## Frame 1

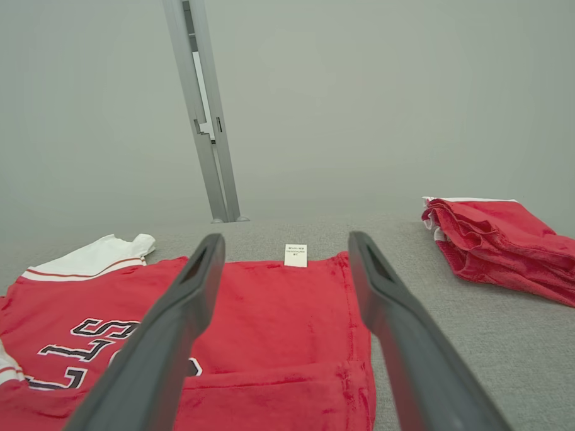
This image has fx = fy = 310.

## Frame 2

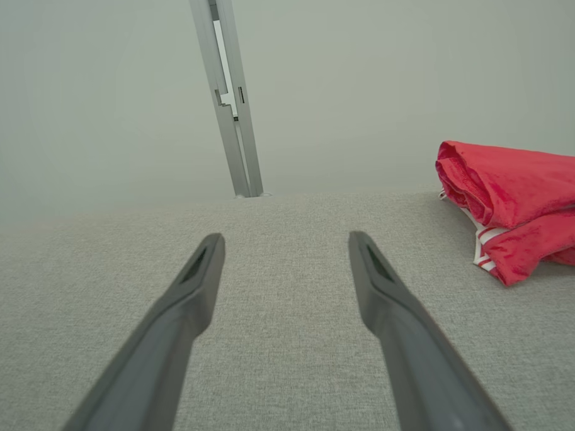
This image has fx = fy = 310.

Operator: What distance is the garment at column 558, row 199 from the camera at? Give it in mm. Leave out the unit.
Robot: 260
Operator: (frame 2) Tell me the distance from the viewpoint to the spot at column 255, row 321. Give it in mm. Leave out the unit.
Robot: 261
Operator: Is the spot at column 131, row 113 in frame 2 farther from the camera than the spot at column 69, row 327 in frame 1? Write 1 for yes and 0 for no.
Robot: 1
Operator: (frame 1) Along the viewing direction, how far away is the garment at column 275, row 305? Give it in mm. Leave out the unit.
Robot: 311
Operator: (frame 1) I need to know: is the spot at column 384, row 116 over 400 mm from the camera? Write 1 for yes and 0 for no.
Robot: 1
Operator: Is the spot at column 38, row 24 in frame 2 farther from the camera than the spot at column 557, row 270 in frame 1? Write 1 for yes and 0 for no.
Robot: 1
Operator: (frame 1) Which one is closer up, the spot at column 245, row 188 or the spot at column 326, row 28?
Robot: spot at column 326, row 28
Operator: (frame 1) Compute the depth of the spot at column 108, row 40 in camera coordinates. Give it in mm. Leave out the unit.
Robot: 680
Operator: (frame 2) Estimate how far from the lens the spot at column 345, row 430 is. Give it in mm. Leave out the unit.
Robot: 186
